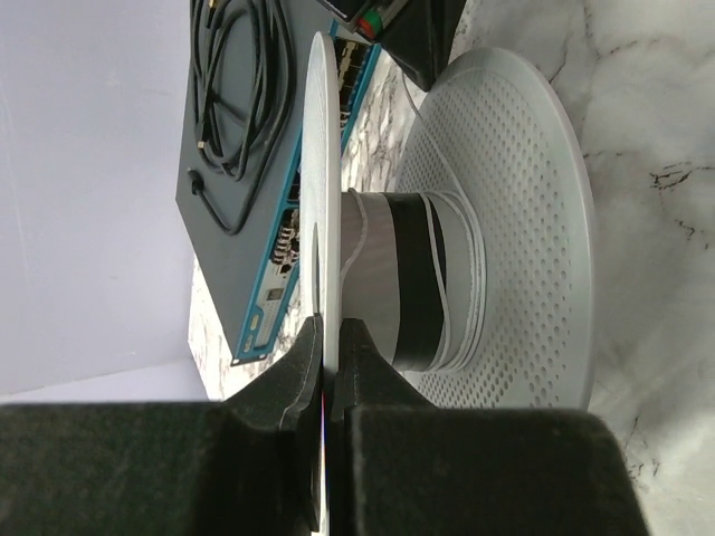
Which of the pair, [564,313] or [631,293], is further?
[631,293]

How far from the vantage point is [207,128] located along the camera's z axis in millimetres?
434

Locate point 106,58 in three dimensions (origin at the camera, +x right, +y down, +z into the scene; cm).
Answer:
(-31.9, -27.0, 54.3)

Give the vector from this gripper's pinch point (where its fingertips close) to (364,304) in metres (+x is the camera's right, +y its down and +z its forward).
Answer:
(0.008, -0.008, 0.008)

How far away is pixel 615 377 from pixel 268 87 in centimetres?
28.5

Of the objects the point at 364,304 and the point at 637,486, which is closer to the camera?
the point at 364,304

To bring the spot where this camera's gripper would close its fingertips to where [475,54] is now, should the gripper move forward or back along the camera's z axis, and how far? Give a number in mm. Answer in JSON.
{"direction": "forward", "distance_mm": 30}

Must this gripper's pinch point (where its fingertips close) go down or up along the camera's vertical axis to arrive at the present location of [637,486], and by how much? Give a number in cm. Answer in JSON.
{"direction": "down", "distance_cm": 7.2}

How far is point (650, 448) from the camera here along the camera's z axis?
17.8 cm

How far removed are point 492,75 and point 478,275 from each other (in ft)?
0.249

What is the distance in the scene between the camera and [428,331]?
0.555 feet

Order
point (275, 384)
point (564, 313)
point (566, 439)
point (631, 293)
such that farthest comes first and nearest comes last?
1. point (631, 293)
2. point (564, 313)
3. point (275, 384)
4. point (566, 439)

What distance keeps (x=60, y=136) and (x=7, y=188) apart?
98mm

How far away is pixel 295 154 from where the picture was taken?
0.318 meters

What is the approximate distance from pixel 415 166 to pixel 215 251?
324mm

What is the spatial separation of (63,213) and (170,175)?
15.6 cm

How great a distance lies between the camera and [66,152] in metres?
0.579

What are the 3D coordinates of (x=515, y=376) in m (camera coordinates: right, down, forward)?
(0.052, 0.035, 0.146)

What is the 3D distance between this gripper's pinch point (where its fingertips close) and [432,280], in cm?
4.0

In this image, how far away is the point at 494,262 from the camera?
0.517ft

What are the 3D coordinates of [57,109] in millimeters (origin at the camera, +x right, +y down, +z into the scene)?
(-384, -207, 548)

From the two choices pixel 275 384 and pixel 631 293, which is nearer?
pixel 275 384

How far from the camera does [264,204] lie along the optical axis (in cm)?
37.2

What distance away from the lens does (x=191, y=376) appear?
2.822ft

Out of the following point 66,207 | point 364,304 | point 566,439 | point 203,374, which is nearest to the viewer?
point 566,439

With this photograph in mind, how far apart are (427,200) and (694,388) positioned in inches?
4.88

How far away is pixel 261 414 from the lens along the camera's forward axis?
70mm
